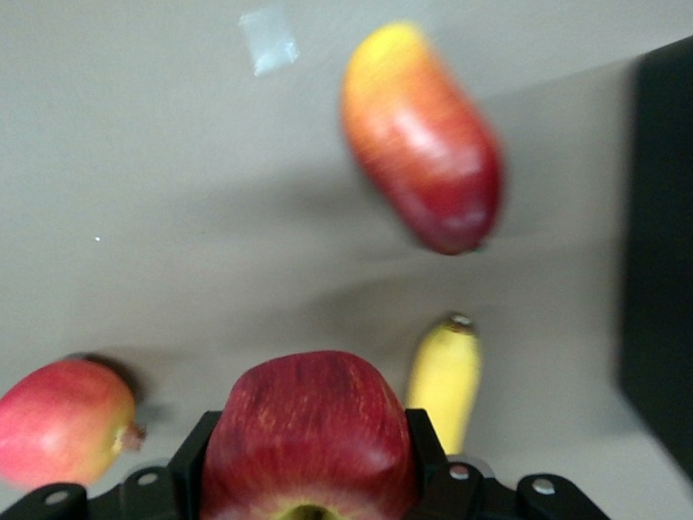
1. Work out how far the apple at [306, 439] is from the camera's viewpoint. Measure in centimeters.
Depth: 11.6 cm.
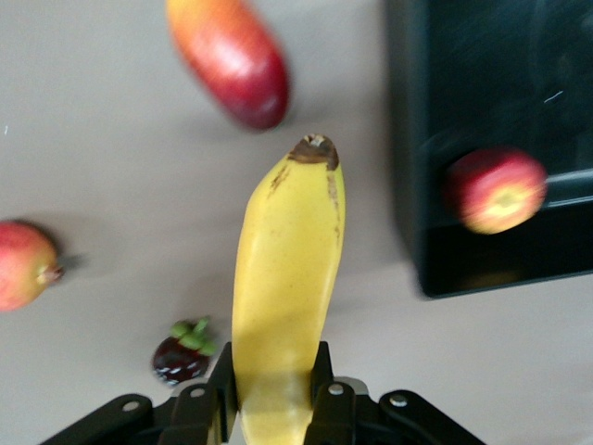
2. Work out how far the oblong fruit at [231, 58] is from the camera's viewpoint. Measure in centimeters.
Depth: 24.5 cm.
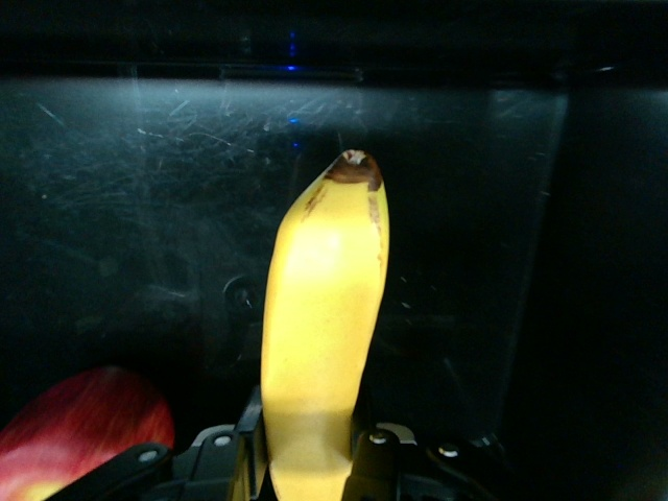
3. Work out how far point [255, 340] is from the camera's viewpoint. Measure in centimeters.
Depth: 21.7 cm.
